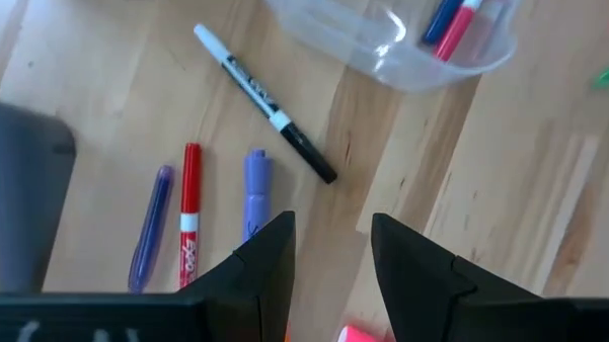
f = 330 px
> Please tell me the depth of the white-barrelled black-capped pen @ <265, 101> as seen from the camera. Round it.
~0.21 m
> Which lies at the greater depth: the surface at <275, 303> or the red pen @ <189, 216>?
the red pen @ <189, 216>
> Depth estimate for the surface at <60, 3>, please. Round it.
~0.23 m
> Distance from camera to the surface at <82, 51>: does it exceed 0.17 m? True or false?
true
